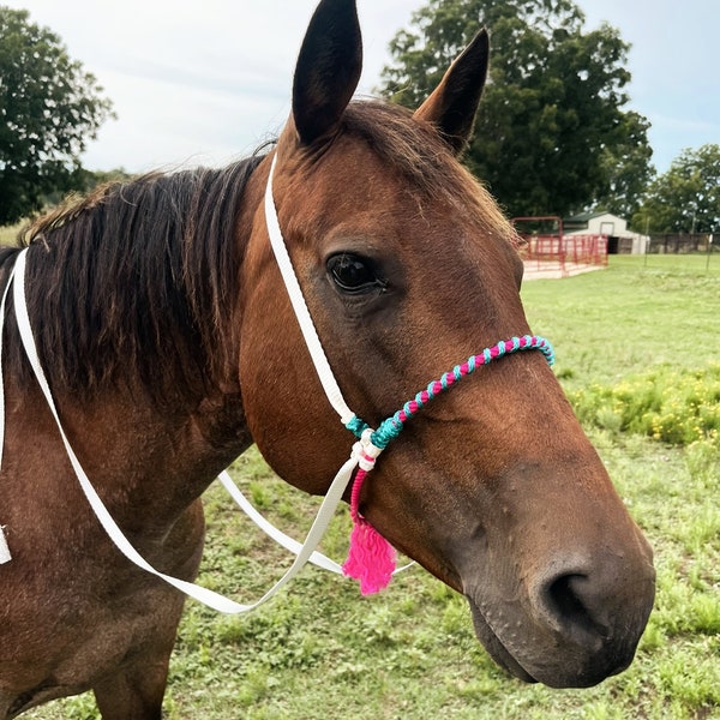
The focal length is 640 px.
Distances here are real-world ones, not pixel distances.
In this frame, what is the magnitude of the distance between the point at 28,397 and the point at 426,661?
260 centimetres

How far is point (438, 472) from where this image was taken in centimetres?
139

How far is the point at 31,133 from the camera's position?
105ft

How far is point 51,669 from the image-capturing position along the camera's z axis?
1.98 m

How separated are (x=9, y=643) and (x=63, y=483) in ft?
1.62

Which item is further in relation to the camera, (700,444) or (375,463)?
(700,444)

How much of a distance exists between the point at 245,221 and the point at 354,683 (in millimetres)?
2665

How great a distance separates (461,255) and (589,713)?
275cm

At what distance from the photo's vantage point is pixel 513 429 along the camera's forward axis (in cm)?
129

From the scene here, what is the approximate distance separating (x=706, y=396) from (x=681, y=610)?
13.4 feet

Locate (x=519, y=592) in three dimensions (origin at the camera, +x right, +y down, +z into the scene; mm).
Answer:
(306, 447, 1241)

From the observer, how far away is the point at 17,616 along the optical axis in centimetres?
186

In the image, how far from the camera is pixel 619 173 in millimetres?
77062

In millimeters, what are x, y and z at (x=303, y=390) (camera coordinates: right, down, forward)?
(-136, 73, 1534)

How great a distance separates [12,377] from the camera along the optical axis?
1.96m

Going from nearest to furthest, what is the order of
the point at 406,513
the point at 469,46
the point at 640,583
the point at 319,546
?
1. the point at 640,583
2. the point at 406,513
3. the point at 469,46
4. the point at 319,546

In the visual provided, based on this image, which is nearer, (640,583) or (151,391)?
(640,583)

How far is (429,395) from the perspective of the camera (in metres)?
1.34

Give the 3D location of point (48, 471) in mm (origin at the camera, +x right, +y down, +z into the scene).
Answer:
(-916, 326, 1895)

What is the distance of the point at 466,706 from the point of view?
3.24 meters

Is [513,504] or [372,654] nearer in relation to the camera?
[513,504]

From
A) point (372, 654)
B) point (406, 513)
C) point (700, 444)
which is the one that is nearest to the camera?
point (406, 513)

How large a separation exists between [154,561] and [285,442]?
2.64 ft
